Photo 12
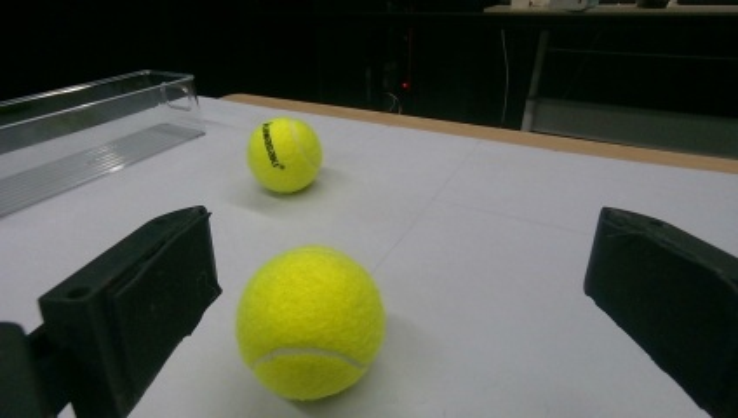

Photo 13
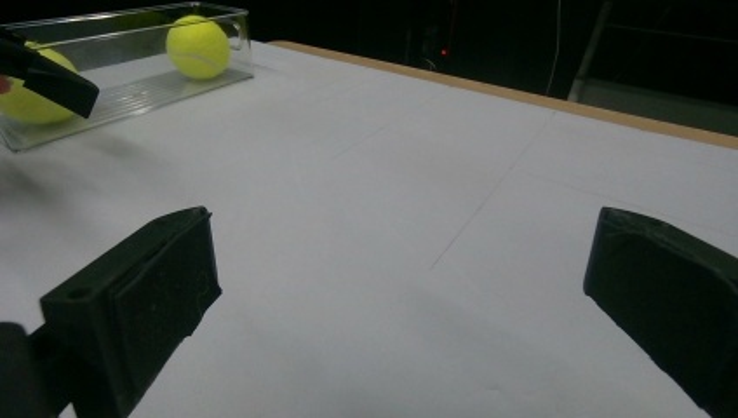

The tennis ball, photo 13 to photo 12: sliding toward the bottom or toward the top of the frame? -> toward the bottom
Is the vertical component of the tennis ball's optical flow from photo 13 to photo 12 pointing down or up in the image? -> down
